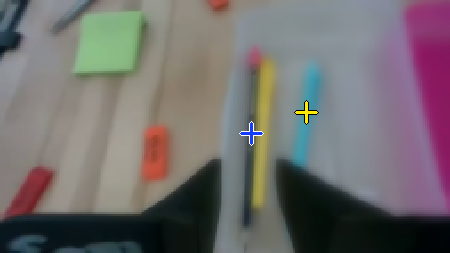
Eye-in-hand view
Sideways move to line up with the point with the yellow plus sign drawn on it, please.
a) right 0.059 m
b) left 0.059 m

a) right 0.059 m

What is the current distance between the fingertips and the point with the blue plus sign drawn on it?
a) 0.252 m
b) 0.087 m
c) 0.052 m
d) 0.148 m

b) 0.087 m

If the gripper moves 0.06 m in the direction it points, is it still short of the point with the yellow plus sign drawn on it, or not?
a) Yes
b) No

a) Yes

